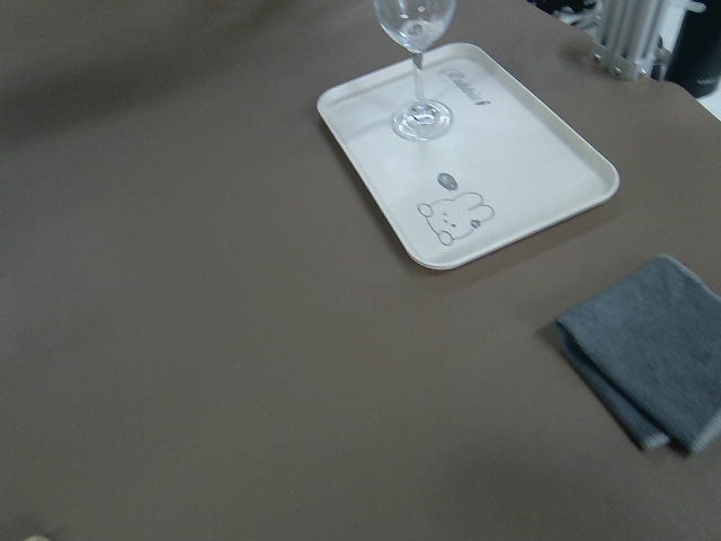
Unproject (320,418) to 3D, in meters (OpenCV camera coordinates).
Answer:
(-0.032, 0.116, 0.404)

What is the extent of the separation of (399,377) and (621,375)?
6.39 inches

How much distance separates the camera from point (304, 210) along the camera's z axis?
54.1 centimetres

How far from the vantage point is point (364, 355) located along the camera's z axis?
0.43 m

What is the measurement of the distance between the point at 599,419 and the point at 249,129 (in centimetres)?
48.8

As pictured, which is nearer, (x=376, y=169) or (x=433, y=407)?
(x=433, y=407)

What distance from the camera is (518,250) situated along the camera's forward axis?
472 millimetres

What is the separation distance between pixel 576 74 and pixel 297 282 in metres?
0.41

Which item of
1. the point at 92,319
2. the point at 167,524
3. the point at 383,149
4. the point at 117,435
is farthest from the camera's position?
the point at 383,149

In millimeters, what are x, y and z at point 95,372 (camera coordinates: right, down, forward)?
(-235, 91, 458)

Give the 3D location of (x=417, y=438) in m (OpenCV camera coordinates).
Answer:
(0.041, 0.125, 0.384)

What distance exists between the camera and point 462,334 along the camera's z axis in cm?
43.0

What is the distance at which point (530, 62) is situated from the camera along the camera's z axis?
0.63m

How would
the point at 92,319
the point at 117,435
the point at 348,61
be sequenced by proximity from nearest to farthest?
the point at 117,435 < the point at 92,319 < the point at 348,61

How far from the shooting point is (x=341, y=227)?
1.706ft

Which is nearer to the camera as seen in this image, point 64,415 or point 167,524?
point 167,524

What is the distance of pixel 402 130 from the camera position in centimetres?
58.9

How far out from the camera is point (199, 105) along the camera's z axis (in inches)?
26.66

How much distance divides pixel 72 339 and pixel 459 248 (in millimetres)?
368

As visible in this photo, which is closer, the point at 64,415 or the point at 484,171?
the point at 64,415

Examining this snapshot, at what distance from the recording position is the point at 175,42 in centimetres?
78.3

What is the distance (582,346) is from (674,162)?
0.806ft

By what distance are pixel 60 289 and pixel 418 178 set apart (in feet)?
1.25
